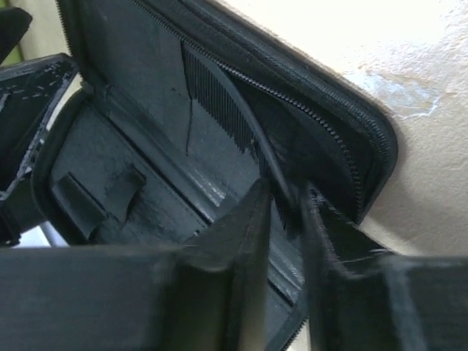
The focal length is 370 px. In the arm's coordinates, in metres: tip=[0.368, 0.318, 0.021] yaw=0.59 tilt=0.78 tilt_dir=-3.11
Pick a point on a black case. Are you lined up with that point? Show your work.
Black case: pixel (139, 163)
Where the gripper would land if lowered vertically: (286, 185)
Offset right in the picture ≈ -0.113 m
Offset up in the picture ≈ -0.033 m (measured parallel to the ground, though from here the point appears above the landing spot)
Picture right, in the arm's axes = (cos(yaw), sin(yaw)) = (cos(0.59), sin(0.59)) = (0.831, 0.556)
Picture up, in the arm's axes = (-sin(yaw), cos(yaw)) = (-0.556, 0.831)
Move = offset right × picture right + offset up × picture up = -0.113 × (0.831, 0.556) + (-0.033) × (-0.556, 0.831) = (-0.076, -0.090) m
Target = tip + move = (0.368, 0.318) + (-0.076, -0.090) = (0.292, 0.228) m
Length of the move = √((-0.076)² + (-0.090)²) = 0.118 m
Lined up (within 0.02 m)? 0.118 ≥ 0.02, so no
